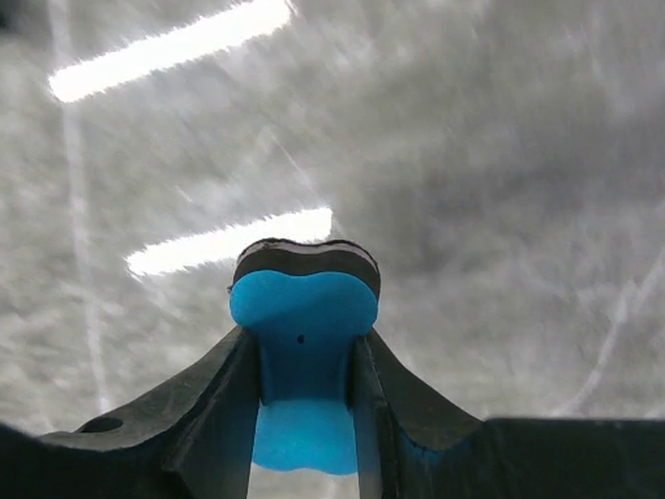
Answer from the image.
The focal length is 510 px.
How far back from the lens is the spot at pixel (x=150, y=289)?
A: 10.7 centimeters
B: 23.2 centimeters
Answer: B
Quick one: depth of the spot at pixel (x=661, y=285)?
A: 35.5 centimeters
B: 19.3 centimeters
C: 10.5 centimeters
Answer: B
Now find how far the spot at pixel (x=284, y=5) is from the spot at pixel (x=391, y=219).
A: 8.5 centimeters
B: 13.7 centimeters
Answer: A
